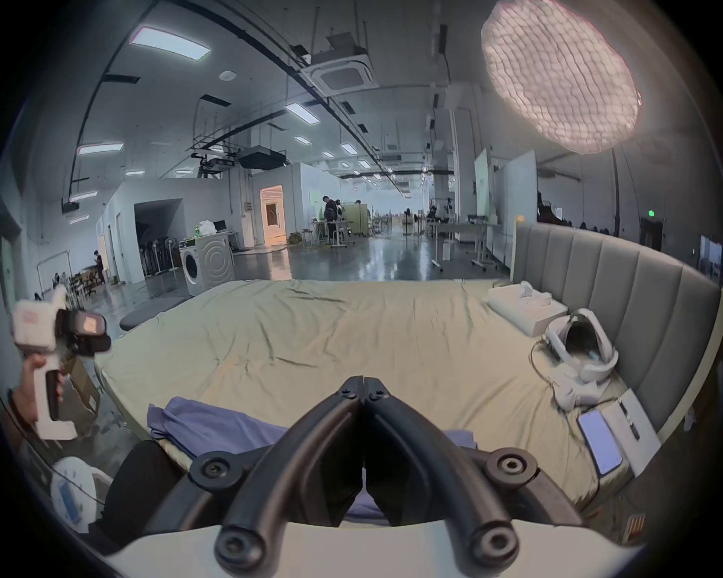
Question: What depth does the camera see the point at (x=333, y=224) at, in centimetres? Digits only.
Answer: 640.6

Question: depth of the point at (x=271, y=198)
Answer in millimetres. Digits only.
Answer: 6964

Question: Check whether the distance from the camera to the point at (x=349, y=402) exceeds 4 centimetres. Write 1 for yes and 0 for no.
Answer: 1

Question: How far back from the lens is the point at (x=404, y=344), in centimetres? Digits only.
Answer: 59.9

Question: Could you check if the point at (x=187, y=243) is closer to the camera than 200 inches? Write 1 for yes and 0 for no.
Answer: 1

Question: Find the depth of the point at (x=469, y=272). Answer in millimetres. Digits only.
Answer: 2933

